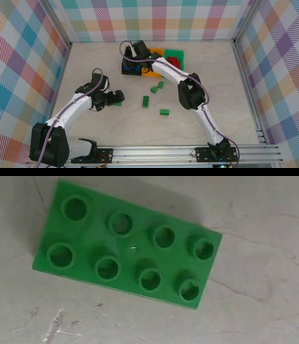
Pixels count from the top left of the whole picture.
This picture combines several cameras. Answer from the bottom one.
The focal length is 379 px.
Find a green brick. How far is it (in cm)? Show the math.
Position in the image: (126, 256)
Opposite edges: (45, 223), (208, 274)
Size in the image = √((208 − 45)² + (274 − 223)²) = 171 px
Physical size ≈ 6.2 cm
Depth = focal length × physical size / size in the image = 379 × 6.2 / 171 = 13.7 cm
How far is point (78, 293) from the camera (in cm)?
15.1
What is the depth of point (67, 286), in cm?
14.9
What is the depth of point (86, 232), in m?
0.129
